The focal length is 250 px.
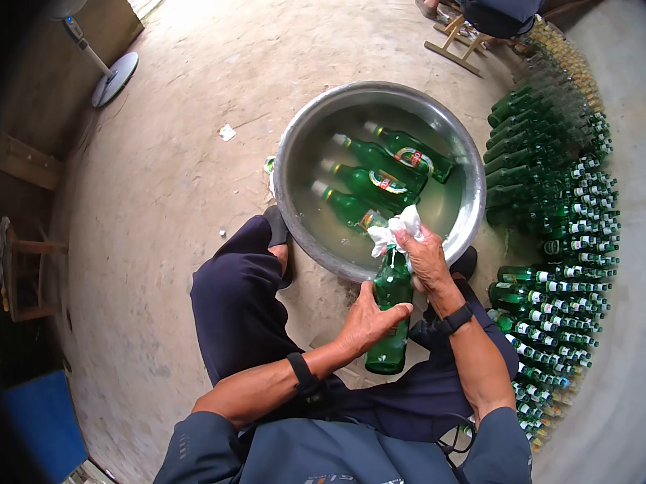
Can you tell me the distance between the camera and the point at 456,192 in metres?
0.530

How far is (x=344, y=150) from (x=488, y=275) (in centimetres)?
70.4

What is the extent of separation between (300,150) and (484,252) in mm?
739

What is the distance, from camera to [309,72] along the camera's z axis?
814 millimetres

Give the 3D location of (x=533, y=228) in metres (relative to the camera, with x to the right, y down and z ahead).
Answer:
(0.899, -0.062, 0.783)

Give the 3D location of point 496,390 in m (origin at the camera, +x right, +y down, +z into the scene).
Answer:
(0.246, 0.222, 0.247)

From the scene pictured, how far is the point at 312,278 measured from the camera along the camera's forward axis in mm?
771

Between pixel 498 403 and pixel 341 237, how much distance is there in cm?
43.2

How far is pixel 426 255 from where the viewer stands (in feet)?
1.140

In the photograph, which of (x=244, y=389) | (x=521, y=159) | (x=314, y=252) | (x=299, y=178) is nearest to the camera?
(x=244, y=389)

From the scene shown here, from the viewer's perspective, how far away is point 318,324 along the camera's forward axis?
756mm

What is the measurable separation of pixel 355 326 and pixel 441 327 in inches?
5.28

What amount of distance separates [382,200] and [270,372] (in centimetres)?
40.6

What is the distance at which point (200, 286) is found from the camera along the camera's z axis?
0.302 m

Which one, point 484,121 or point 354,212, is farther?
point 484,121

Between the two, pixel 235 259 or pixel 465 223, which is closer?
pixel 235 259

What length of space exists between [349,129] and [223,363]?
21.59 inches

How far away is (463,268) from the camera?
73.2 cm

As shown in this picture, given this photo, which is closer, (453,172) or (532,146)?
(453,172)

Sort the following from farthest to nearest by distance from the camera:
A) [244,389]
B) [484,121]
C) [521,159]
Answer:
[484,121]
[521,159]
[244,389]

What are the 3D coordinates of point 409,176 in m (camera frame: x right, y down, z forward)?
(0.197, -0.152, 0.535)

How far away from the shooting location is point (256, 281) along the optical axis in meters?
0.327

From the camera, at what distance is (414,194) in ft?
1.689
